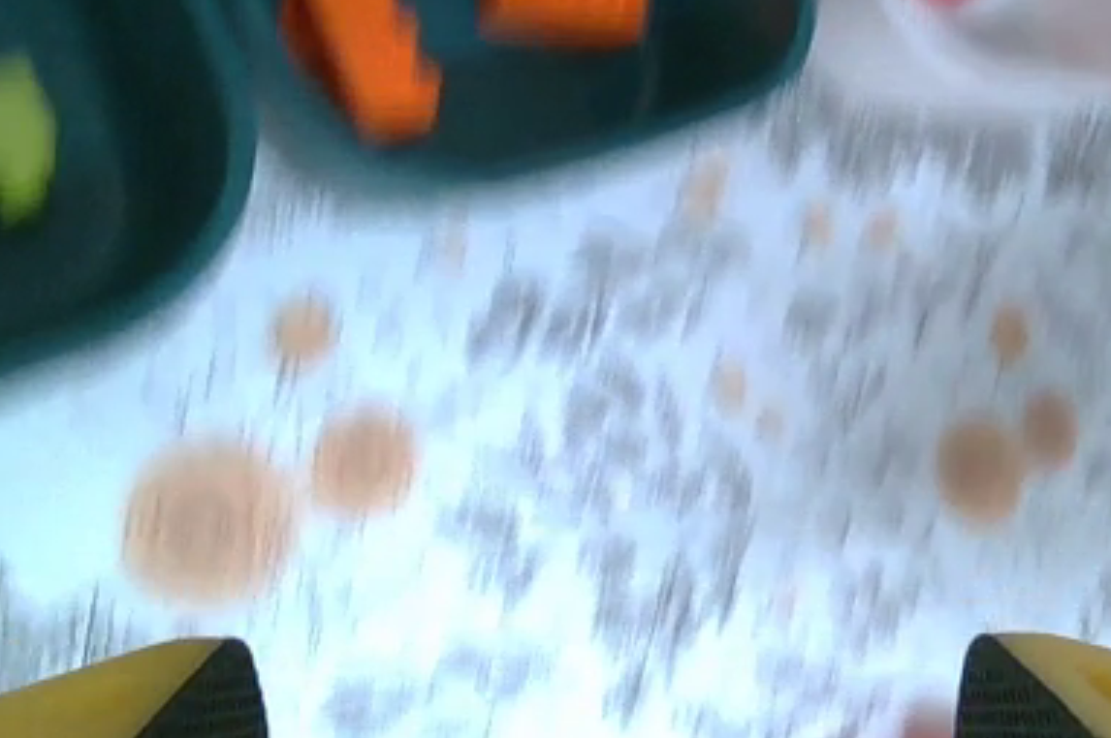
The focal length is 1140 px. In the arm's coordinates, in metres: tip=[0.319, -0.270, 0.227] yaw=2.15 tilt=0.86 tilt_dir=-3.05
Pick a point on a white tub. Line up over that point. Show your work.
White tub: at (1042, 42)
Where the gripper would land: (189, 637)
Offset right in the image: about 0.308 m
Offset up in the image: about 0.224 m
Image right, in the arm's axes = (cos(yaw), sin(yaw)) = (cos(2.15), sin(2.15)) = (-0.547, 0.837)
Image up, in the arm's axes = (-sin(yaw), cos(yaw)) = (-0.837, -0.547)
Move = offset right * image right + offset up * image up = 0.308 * (-0.547, 0.837) + 0.224 * (-0.837, -0.547) = (-0.356, 0.135) m
Target = tip + move = (0.319, -0.270) + (-0.356, 0.135) = (-0.037, -0.135) m
Distance to move = sqrt((-0.356)^2 + 0.135^2) = 0.381 m
Lined up to begin with (within 0.02 m)? 0.381 >= 0.02, so no
